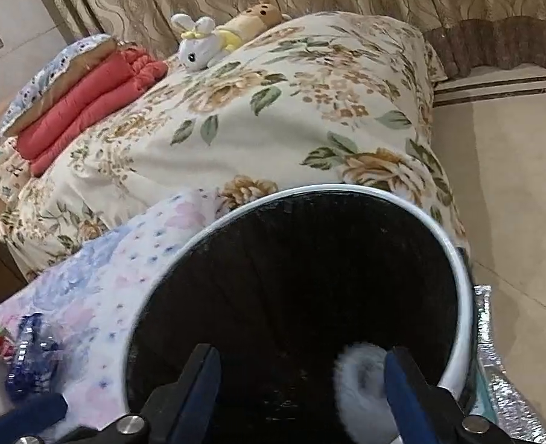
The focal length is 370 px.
Would you say point (20,266) or point (41,9) is farther from the camera? Answer in a sentence. Comparing point (41,9) and point (20,266), the more distant object is point (41,9).
Would you say point (449,380) or point (486,116) is farther from the camera? Answer in a sentence. Comparing point (486,116) and point (449,380), the more distant object is point (486,116).
Would you say point (157,405) or point (37,28) is farther from the camera? Answer in a sentence. Comparing point (37,28) and point (157,405), the more distant object is point (37,28).
what depth is point (376,145) at
(in cm) Answer in a sentence. Measured from the camera, point (376,145) is 56.6 centimetres away.
How far apart, point to point, are point (37,28) and point (449,380)? (in cm) Answer in a sentence. Point (37,28) and point (449,380) are 251.1 centimetres apart.
